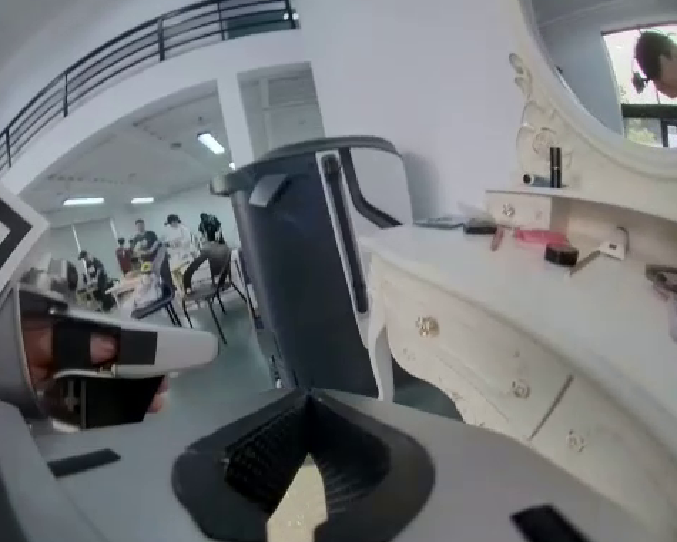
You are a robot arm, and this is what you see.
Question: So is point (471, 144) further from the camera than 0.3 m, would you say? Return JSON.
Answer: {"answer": true}

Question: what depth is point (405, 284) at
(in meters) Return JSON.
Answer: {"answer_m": 0.371}

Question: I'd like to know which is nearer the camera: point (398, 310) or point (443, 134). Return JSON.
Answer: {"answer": "point (398, 310)"}

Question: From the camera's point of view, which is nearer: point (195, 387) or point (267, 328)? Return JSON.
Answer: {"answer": "point (267, 328)"}

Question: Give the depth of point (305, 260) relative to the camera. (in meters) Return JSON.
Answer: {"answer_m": 0.696}

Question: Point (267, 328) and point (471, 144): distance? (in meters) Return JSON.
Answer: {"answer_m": 0.934}

